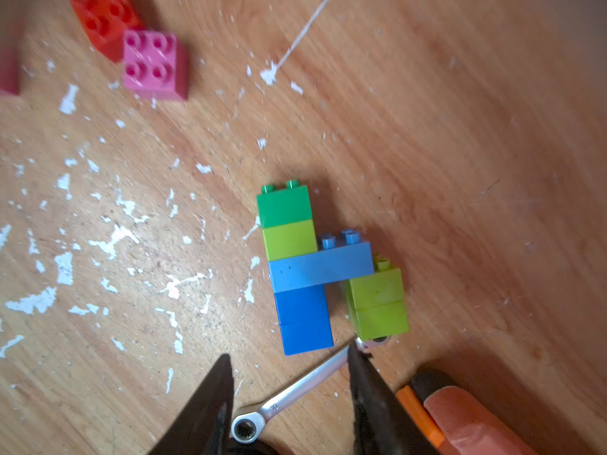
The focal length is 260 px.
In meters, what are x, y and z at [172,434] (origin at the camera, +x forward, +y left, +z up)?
(0.062, 0.033, -0.048)

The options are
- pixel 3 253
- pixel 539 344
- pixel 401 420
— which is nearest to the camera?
pixel 401 420

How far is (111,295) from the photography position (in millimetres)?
182

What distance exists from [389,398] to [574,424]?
25.1cm

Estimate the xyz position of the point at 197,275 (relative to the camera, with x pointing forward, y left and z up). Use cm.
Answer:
(18.4, 7.8, -3.3)

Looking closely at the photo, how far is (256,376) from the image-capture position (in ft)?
0.63

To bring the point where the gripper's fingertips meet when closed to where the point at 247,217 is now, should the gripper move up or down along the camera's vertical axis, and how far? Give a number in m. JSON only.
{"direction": "up", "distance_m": 0.056}

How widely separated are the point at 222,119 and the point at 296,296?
12.3 centimetres

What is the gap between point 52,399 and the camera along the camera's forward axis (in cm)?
18.6

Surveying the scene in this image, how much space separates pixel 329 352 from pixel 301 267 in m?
0.08

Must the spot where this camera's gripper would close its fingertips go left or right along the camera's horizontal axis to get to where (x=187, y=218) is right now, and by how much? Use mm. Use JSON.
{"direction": "left", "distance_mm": 80}

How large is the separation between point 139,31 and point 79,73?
0.06 meters

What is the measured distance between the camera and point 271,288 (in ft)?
0.62

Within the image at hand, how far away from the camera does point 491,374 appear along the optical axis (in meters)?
0.20

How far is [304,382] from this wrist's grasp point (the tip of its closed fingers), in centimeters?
11.0

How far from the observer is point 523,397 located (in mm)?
206

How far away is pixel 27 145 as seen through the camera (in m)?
0.17

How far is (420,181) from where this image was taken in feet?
0.61

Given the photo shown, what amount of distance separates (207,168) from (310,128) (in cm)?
7.8

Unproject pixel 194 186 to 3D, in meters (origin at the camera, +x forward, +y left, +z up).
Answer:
(0.179, 0.078, 0.028)

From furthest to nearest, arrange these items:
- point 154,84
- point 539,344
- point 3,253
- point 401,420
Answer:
1. point 539,344
2. point 3,253
3. point 154,84
4. point 401,420

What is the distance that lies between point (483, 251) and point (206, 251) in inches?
7.99

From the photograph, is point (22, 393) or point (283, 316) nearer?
point (283, 316)

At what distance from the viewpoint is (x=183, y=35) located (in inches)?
6.67

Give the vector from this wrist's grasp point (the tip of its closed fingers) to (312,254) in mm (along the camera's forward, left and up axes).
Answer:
(61, -9, 34)

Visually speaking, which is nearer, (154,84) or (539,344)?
(154,84)

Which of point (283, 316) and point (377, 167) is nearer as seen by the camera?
point (283, 316)
